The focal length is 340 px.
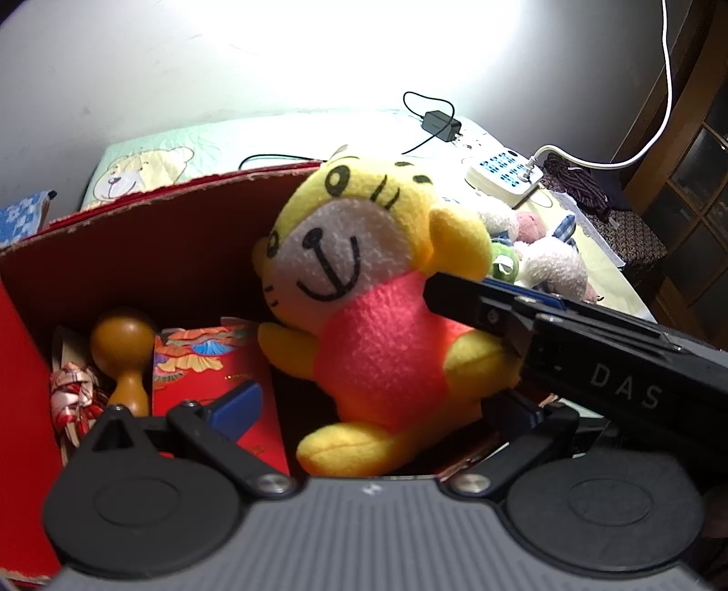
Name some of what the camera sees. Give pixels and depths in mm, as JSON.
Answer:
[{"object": "box", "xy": [137, 255], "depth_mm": 177}, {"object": "red packet", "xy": [214, 373], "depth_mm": 190}]

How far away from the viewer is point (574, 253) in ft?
0.919

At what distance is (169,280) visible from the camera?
20.4cm

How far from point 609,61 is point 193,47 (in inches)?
44.49

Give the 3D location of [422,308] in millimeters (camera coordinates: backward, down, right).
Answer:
(-150, 3, 21)

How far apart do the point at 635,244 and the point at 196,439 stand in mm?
1208

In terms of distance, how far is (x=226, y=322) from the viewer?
21.9cm

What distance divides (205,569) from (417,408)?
0.115 meters

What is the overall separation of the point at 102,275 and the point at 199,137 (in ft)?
1.232

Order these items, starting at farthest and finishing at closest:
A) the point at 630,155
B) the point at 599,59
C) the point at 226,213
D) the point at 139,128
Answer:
the point at 630,155 > the point at 599,59 > the point at 139,128 > the point at 226,213

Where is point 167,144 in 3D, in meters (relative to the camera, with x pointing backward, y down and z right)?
(-0.413, -0.246, -0.325)

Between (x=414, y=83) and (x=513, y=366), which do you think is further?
(x=414, y=83)

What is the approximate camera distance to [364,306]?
0.154 metres

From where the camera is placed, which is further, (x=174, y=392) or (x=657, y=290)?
(x=657, y=290)

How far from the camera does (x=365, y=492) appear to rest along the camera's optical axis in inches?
2.27

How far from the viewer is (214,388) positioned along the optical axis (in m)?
0.184

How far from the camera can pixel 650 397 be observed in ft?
0.176

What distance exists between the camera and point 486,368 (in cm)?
12.1
